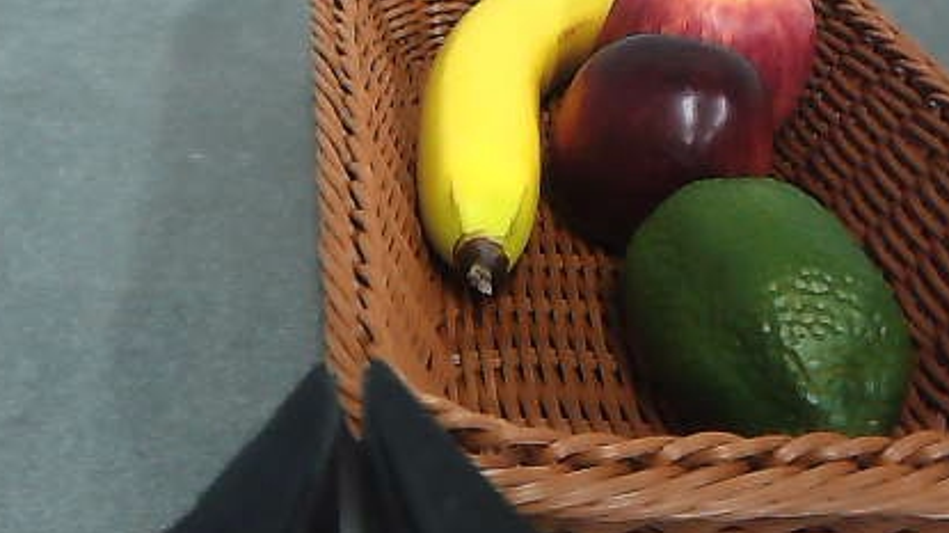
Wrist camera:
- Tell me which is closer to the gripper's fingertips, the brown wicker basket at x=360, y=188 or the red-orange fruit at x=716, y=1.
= brown wicker basket
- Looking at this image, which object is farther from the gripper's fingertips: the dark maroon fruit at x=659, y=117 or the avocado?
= dark maroon fruit
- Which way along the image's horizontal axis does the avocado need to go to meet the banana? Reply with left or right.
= left
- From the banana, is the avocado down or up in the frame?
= down
